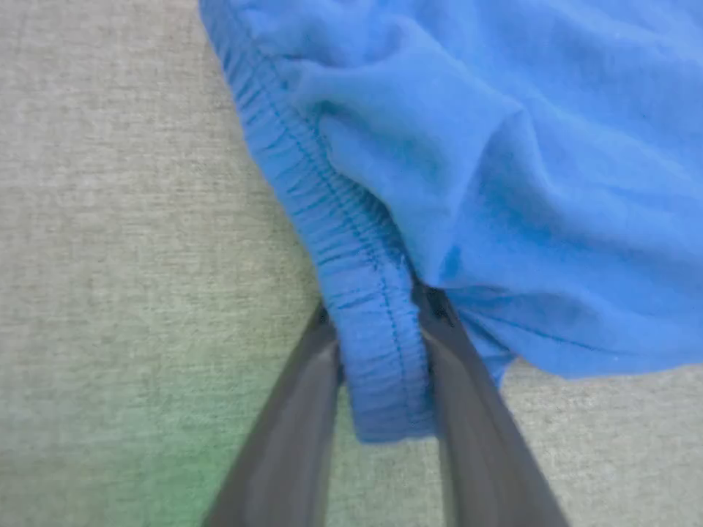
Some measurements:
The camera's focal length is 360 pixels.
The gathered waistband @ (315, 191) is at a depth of 9 cm.
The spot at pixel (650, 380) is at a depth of 11 cm.
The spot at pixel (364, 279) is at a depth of 8 cm.
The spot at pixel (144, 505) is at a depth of 9 cm.
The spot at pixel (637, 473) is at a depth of 10 cm.
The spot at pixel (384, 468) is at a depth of 10 cm.
